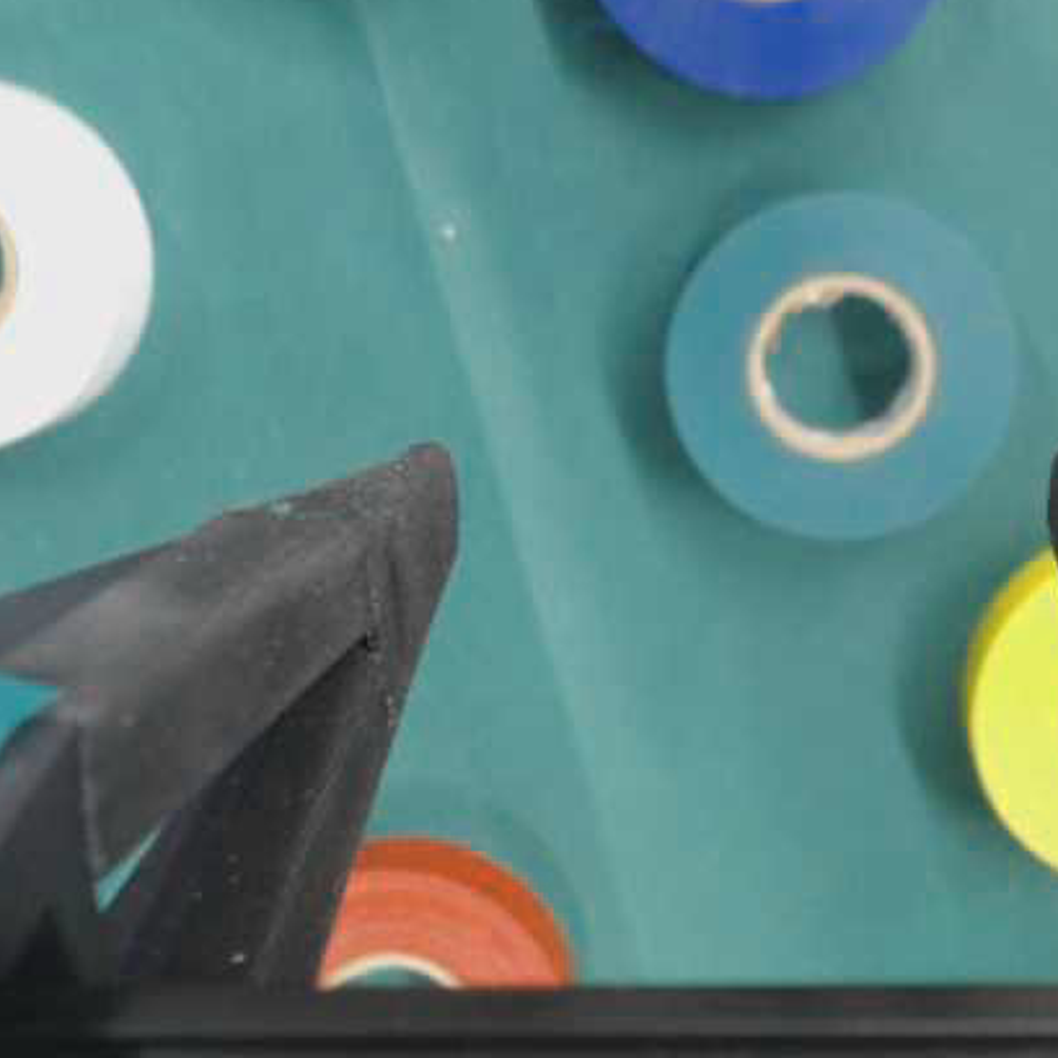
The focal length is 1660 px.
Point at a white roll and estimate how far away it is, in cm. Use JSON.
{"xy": [55, 334], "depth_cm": 33.3}
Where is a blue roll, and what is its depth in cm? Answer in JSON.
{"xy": [792, 37], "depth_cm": 32.9}
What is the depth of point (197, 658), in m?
0.104
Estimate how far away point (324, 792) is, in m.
0.134
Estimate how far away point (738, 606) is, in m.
0.360
